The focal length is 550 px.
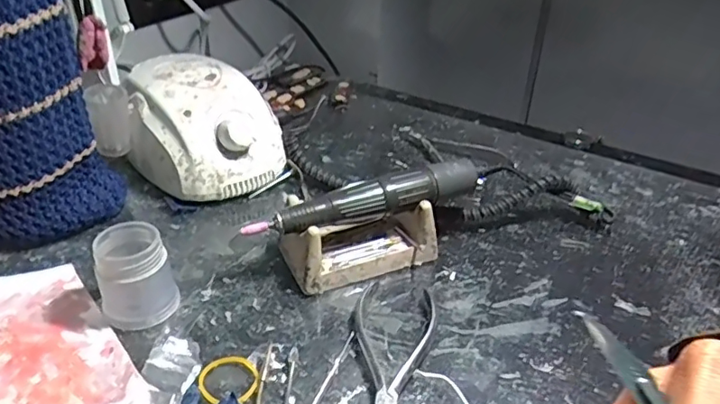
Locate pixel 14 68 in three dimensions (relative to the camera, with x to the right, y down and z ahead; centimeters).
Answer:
(-20.5, -7.9, 32.9)

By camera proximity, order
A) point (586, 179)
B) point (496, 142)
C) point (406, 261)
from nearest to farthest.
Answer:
point (406, 261) < point (586, 179) < point (496, 142)

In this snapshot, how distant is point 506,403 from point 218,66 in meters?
0.35

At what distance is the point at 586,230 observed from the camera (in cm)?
42.6

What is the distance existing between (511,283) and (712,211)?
20.9 centimetres

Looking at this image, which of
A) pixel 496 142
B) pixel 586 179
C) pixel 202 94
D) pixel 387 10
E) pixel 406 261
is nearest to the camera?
pixel 406 261

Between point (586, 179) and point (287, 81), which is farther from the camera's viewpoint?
point (287, 81)

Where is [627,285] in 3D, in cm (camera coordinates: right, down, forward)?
(18.1, 5.6, 37.4)

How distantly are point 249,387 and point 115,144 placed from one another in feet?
0.82

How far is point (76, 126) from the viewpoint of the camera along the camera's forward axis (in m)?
0.38

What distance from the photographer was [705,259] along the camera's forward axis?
15.69 inches

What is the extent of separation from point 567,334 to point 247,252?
21.9 cm

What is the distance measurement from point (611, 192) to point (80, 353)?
41.9 cm

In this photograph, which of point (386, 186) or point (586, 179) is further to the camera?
point (586, 179)

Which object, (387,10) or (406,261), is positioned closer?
(406,261)

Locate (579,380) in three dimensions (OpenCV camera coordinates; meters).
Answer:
(0.121, 0.098, 0.306)

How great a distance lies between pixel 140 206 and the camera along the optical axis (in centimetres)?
44.0

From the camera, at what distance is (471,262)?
39.0 cm

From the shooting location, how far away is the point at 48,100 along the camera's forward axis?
1.162 ft

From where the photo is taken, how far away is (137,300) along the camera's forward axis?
31.9cm

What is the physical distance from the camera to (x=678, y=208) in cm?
45.9

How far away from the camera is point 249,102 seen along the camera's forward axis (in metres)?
0.45

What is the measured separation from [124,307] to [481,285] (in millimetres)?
223
